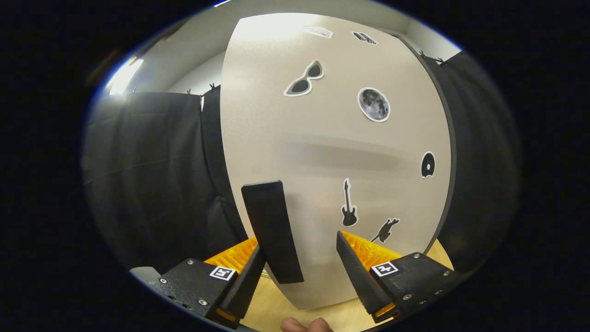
The actual distance between the surface at <201, 114> and the surface at <202, 245> is close to 1109 mm.
From where the picture was taken, the surface at <202, 245> is about 764 mm away.
Looking through the camera, the surface at <200, 217> is about 806 mm away.
The surface at <185, 154> appears at a camera distance of 796 mm.
